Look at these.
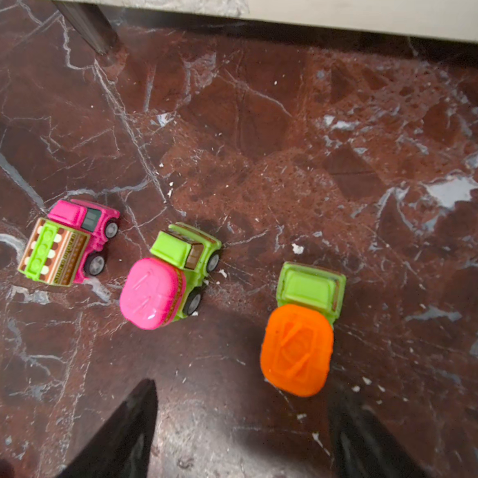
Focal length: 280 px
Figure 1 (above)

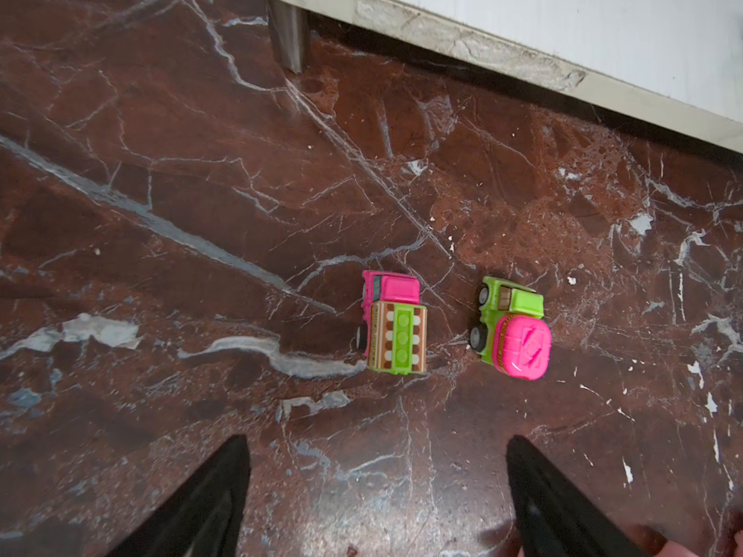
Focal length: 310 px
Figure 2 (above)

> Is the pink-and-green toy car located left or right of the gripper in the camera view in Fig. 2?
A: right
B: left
A
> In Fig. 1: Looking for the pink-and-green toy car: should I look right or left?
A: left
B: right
A
